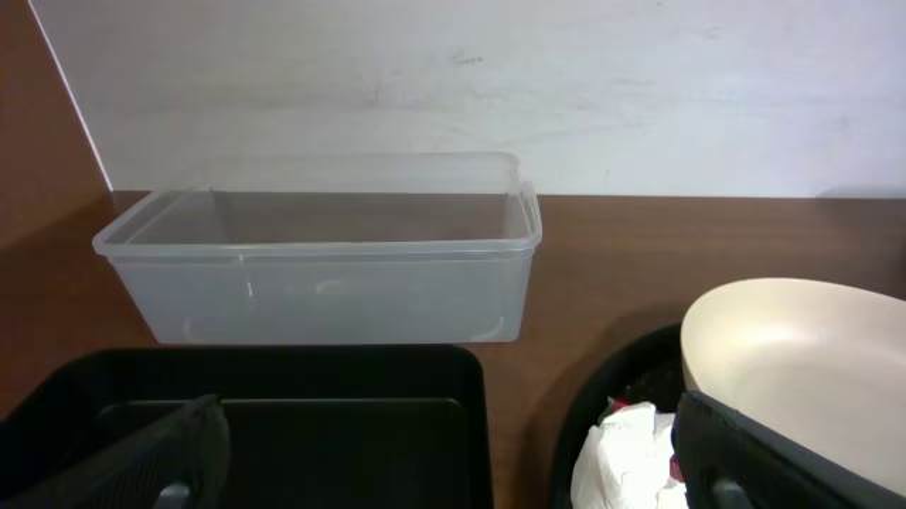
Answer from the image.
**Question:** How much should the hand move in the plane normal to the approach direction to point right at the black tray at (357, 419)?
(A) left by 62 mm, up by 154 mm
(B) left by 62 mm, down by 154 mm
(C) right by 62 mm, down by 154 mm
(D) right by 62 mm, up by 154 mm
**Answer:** B

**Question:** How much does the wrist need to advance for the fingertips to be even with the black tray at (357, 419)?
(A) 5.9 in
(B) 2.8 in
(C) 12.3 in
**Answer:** A

